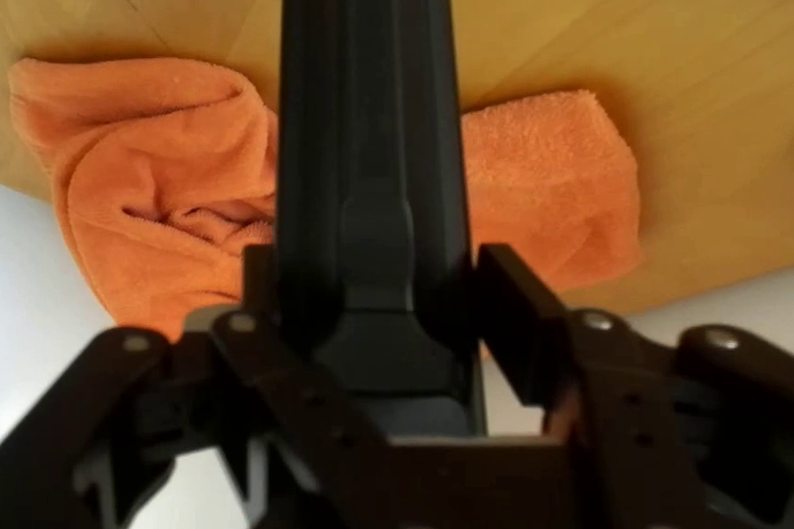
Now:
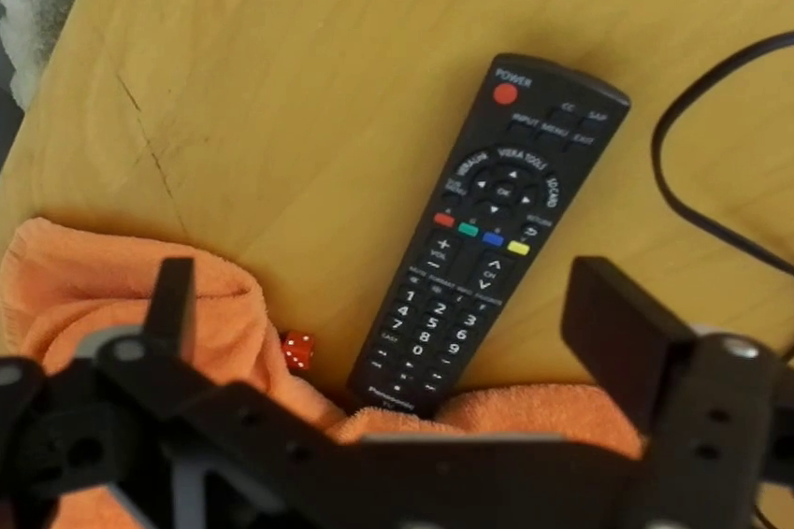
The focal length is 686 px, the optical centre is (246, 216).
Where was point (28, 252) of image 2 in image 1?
[28, 94]
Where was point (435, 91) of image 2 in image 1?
out of view
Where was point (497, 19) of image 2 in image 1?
out of view
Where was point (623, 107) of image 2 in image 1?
out of view
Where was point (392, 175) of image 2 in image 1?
out of view
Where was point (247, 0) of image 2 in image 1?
out of view
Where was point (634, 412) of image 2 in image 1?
on the gripper
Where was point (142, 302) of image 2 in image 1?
[144, 121]
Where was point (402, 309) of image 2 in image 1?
hidden
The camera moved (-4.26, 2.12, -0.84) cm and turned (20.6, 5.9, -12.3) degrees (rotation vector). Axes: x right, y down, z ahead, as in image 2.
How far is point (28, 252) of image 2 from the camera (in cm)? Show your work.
Match in image 1: (28, 94)
Lens distortion: small
Without the rotation = (28, 94) rotated by (-20.6, -5.9, 12.3) degrees = (-44, 289)
Disparity in x = -44 − 28 = -72 px
Pixels from centre = -44 − 246 = -290 px
Depth = (focal length × move right − pixels from centre × move ahead) / disparity = (686 × (-4.26) − (-290) × (-0.84)) / (-72) = (-2922.36 − 243.6) / (-72) = -3165.96 / (-72) = 44.0 cm
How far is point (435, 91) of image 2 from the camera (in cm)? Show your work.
Match in image 1: out of view, so can't triangulate
Estimated depth ≈ 28.7 cm
